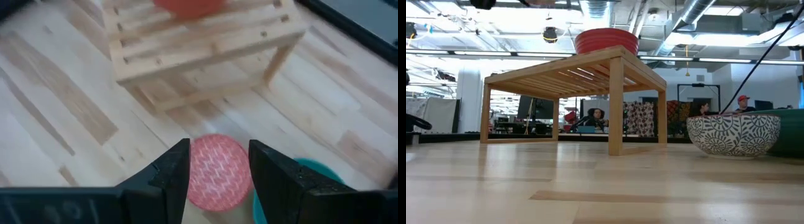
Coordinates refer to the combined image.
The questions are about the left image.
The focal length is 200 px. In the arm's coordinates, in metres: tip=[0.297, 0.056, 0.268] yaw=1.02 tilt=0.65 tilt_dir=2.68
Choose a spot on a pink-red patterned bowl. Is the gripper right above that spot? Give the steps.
Pink-red patterned bowl: at (218, 171)
Spot straight below the gripper: (218, 165)
Gap right in the image ≈ 0.000 m
Gap up in the image ≈ -0.009 m
Image right, in the arm's axes = (cos(yaw), sin(yaw)) = (cos(1.02), sin(1.02)) = (0.523, 0.852)
Image up, in the arm's axes = (-sin(yaw), cos(yaw)) = (-0.852, 0.523)
Move = gap right × image right + gap up × image up = 0.000 × (0.523, 0.852) + (-0.009) × (-0.852, 0.523) = (0.008, -0.005) m
Goal = tip + move = (0.297, 0.056) + (0.008, -0.005) = (0.305, 0.051) m
Distance to move = √(0.008² + (-0.005)²) = 0.009 m
Lined up (within 0.02 m)? 0.009 < 0.02, so yes
